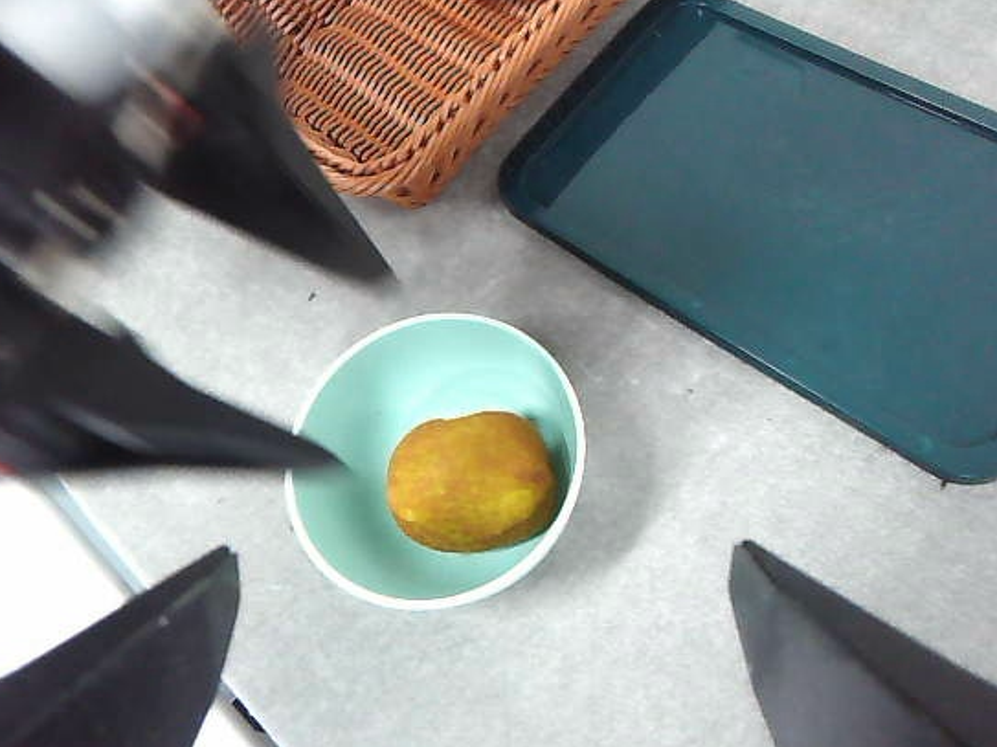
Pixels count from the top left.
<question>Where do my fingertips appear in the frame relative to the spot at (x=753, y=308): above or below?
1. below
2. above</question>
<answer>1</answer>
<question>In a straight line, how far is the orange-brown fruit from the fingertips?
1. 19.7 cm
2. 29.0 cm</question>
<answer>1</answer>
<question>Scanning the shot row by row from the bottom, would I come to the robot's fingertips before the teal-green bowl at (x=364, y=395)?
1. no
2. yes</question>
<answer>2</answer>
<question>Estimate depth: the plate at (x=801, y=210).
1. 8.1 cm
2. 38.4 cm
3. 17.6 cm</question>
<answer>2</answer>
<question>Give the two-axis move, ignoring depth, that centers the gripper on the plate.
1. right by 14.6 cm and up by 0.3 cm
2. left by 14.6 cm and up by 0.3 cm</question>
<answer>1</answer>
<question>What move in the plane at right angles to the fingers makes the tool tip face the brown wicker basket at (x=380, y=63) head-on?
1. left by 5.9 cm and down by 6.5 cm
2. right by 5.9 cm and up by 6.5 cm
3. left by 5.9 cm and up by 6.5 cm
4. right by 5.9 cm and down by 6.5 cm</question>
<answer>3</answer>
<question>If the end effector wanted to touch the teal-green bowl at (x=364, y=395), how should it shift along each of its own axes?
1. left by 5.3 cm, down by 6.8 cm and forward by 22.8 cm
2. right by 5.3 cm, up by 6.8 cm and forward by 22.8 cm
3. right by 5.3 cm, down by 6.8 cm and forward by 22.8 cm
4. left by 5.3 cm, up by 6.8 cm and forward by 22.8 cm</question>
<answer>1</answer>
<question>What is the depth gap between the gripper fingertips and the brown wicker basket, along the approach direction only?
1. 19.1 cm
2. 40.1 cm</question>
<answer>2</answer>
